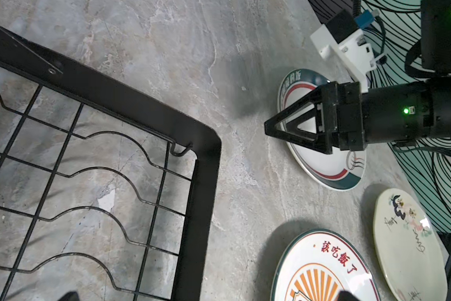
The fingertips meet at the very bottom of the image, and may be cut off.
Query: Is the separation between the dish rack at (4, 180) and the tool tip below 0.1 m?
Result: No.
